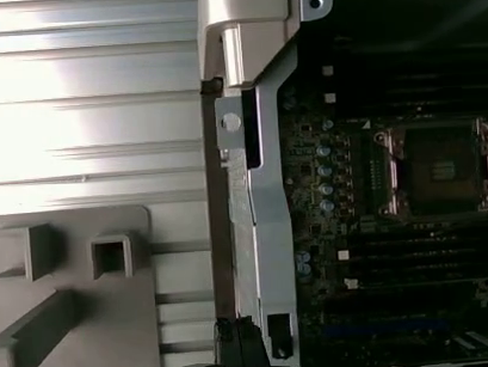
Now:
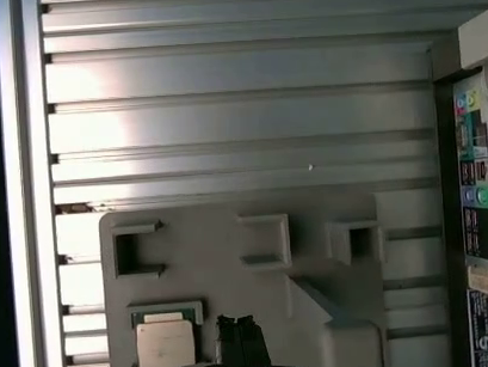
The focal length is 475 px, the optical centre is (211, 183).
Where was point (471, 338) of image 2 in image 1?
hidden
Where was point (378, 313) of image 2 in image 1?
[150, 328]
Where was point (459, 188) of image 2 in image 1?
[230, 202]
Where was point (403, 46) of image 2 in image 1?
[185, 57]
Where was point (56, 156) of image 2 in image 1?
out of view
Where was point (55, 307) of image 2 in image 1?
out of view
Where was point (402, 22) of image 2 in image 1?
[185, 33]
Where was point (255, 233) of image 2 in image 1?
[25, 245]
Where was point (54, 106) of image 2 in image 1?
out of view
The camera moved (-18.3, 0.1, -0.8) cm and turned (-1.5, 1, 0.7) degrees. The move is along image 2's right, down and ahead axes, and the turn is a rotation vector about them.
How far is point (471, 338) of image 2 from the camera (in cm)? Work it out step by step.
Match in image 1: hidden, so can't triangulate
Depth by eye ~ 36.2 cm
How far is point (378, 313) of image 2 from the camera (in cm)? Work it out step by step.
Match in image 1: (150, 328)
Lens distortion: small
With the camera's turn undone = (150, 328) rotated by (1.5, -1, -0.7) degrees = (144, 316)
Shift in x = 144 - 378 = -234 px
Pixels from centre = 144 - 211 = -67 px
Depth = (focal length * move right - pixels from centre * move ahead) / shift = (475 * (-18.3) - (-67) * (-0.8)) / (-234) = (-8692.5 - 53.6) / (-234) = -8746.1 / (-234) = 37.4 cm
